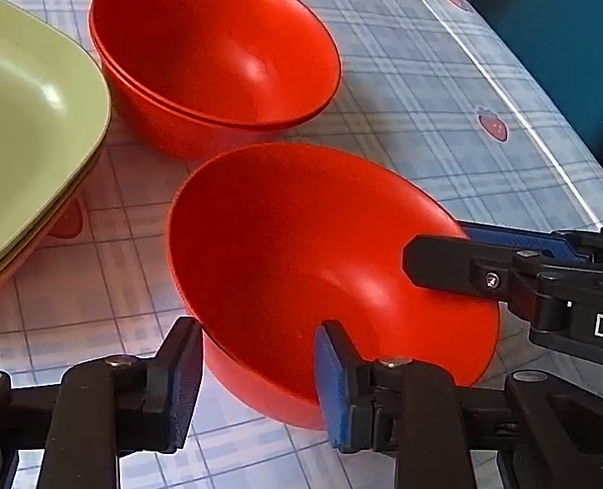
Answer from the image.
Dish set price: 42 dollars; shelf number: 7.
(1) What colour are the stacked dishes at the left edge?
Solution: The top dish at the left edge is pale green.
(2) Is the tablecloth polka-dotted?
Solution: No, it's checked.
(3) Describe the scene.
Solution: A red bowl sits among black gripper fingers, some with blue pads, over a cloth-covered table. More red bowls are stacked behind it, and pale green dishes are stacked on the left. The cloth has a checked pattern with small red fruit prints.
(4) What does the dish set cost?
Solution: 42 dollars
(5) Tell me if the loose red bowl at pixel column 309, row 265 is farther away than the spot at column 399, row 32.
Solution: no
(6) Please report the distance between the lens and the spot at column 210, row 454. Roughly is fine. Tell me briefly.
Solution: The depth is 20cm.
